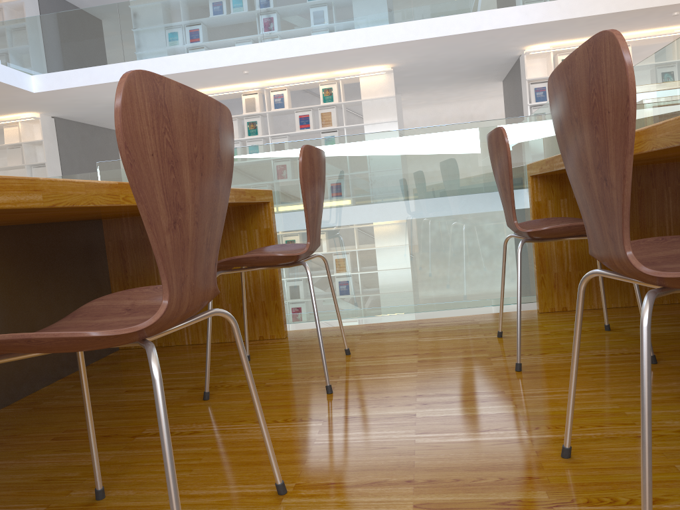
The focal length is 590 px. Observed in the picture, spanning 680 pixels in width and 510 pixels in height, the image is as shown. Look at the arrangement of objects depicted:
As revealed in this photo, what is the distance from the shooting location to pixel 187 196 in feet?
2.58

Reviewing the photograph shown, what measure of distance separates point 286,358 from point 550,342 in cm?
90

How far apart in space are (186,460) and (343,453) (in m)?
0.34

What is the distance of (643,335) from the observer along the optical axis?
2.39 feet

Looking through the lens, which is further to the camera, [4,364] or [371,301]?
[371,301]

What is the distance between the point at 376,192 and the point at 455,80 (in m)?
7.65

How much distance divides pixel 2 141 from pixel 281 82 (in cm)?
608

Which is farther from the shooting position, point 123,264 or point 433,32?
point 433,32

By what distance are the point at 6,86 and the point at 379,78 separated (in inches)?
186

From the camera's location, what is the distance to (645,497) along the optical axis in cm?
72

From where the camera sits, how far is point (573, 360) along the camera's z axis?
1060mm

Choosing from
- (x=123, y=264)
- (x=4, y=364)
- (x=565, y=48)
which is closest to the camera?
(x=4, y=364)

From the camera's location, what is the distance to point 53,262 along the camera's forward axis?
6.93 feet

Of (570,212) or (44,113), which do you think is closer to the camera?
(570,212)

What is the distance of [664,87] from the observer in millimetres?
2839

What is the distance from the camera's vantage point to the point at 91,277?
2.34m

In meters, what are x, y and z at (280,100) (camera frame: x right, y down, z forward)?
(-0.84, -2.18, 8.31)

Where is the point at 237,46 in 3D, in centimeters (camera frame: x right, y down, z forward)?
(-124, -252, 713)

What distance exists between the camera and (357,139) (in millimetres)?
2434

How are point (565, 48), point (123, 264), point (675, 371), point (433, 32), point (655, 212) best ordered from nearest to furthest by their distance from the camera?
point (675, 371) < point (655, 212) < point (123, 264) < point (433, 32) < point (565, 48)

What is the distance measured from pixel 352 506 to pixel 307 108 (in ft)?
25.4

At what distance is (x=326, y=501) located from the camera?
1.04 m

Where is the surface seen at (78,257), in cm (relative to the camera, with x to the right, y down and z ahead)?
(-101, 1, 227)
